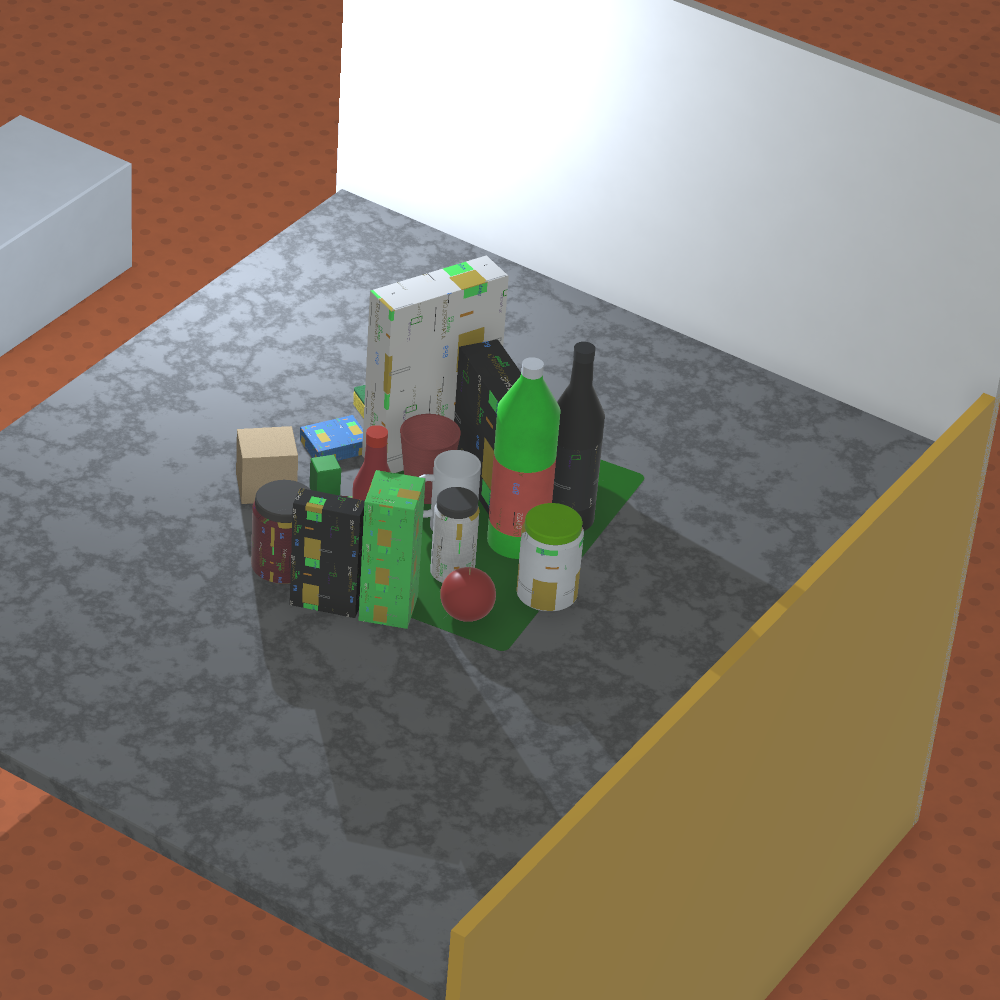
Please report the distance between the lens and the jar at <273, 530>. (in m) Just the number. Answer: 4.56
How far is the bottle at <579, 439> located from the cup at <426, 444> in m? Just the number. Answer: 0.27
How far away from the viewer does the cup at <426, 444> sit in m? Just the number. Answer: 4.81
